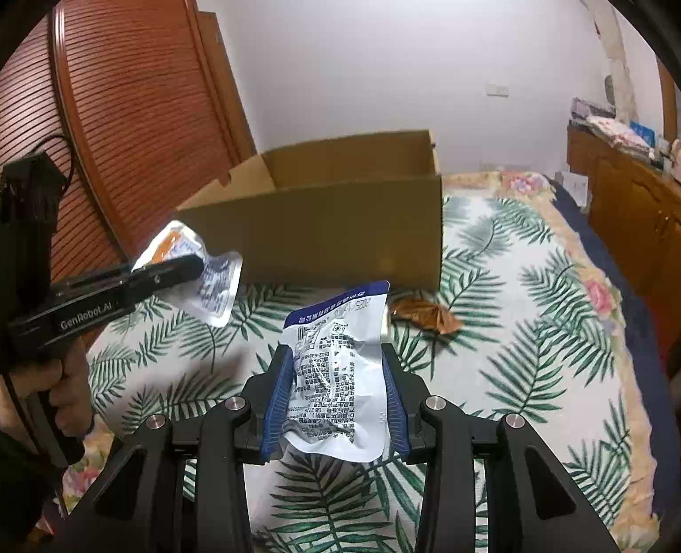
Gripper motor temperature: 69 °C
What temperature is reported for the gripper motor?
69 °C

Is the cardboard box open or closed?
The cardboard box is open at the top.

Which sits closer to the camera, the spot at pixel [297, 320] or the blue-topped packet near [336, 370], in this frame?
blue-topped packet near [336, 370]

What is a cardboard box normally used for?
A cardboard box is normally used for storing or transporting goods.

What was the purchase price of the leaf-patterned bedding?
The photo cannot show its price.

